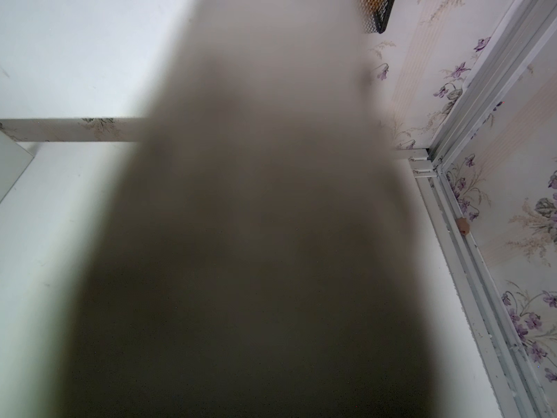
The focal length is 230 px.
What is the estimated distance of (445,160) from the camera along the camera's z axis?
48.6 cm

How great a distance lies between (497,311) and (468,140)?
28.8cm

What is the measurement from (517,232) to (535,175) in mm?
86

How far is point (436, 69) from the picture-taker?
1.223 feet

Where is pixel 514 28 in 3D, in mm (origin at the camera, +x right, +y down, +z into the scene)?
(328, -233, 314)

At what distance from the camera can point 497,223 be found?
1.285ft

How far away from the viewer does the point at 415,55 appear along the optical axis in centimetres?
35.7

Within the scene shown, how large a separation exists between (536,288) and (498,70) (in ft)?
1.020

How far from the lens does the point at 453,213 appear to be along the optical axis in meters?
0.451

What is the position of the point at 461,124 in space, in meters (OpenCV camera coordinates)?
(0.343, -0.148, 0.428)

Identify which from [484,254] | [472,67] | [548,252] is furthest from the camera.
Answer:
[484,254]

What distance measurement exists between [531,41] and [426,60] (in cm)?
12.3

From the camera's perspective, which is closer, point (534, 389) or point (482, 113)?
point (534, 389)

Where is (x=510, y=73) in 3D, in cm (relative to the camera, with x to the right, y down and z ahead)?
(35.1, -19.0, 34.2)

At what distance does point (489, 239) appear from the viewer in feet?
1.340

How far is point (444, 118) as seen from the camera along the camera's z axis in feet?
1.471

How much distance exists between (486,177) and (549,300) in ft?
0.641

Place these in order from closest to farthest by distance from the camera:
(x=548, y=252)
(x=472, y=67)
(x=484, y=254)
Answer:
1. (x=548, y=252)
2. (x=472, y=67)
3. (x=484, y=254)

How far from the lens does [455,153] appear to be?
1.536ft

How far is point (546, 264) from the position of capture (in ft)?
1.055

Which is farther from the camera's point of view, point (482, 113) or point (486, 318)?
point (482, 113)

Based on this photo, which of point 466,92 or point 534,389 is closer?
point 534,389

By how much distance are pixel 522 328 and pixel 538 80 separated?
343 millimetres
